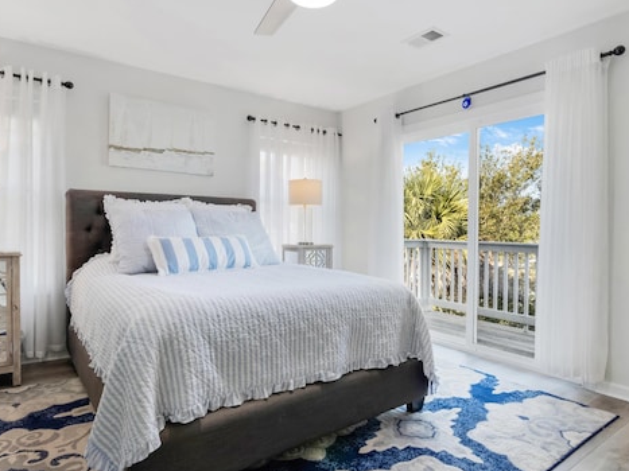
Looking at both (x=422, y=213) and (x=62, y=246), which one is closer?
(x=62, y=246)

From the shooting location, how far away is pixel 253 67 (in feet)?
11.7

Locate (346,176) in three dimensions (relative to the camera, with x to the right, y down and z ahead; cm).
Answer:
(38, -68, 474)

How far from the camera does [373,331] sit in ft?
6.62

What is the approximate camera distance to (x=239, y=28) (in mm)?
2894

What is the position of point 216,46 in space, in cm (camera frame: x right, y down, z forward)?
(-75, -145, 318)

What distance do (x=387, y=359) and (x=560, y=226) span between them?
164cm

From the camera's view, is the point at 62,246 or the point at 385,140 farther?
the point at 385,140

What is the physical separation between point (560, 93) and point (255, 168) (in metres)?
2.69

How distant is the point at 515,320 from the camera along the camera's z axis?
152 inches

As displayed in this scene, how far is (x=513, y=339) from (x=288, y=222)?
2523 millimetres

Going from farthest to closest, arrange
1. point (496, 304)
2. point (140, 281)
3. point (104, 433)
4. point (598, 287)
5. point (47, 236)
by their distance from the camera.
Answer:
point (496, 304) > point (47, 236) > point (598, 287) > point (140, 281) > point (104, 433)

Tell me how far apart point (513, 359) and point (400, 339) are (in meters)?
1.56

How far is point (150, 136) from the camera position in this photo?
11.9 ft

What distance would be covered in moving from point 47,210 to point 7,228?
0.28 metres

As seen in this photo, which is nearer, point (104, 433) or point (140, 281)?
point (104, 433)

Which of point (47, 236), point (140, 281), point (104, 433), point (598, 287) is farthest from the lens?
point (47, 236)

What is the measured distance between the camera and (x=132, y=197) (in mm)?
3464

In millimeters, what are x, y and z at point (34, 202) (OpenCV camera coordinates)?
(-2094, -243, 3088)

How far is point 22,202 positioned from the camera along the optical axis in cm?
305

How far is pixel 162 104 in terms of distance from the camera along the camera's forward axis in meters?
3.67

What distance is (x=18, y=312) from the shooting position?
2.64 m

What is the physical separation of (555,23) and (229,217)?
2.70m
